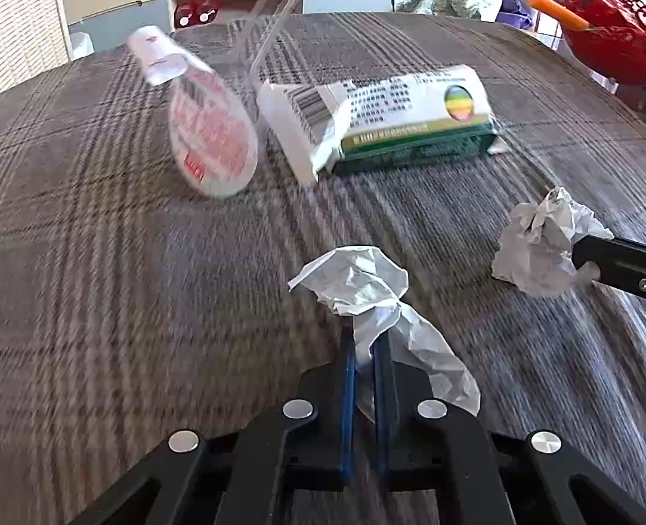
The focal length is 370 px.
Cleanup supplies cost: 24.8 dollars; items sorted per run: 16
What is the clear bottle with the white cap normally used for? Holding liquid
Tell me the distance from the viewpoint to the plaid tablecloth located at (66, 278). Along the camera's viewing axis, the plaid tablecloth located at (66, 278) is 14.3 centimeters out.
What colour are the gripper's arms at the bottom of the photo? Black
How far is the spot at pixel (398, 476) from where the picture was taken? The camera is separated from the spot at pixel (398, 476) by 6.4 centimeters.
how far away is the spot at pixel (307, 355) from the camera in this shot In camera coordinates, the spot at pixel (307, 355) has a depth of 12.8 centimeters.
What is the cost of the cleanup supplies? 24.8 dollars
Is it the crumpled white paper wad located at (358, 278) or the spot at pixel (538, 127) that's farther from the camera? Of the crumpled white paper wad located at (358, 278) and the spot at pixel (538, 127), the one sitting further away is the spot at pixel (538, 127).
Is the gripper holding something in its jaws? Yes, the gripper is holding a crumpled white piece of paper.
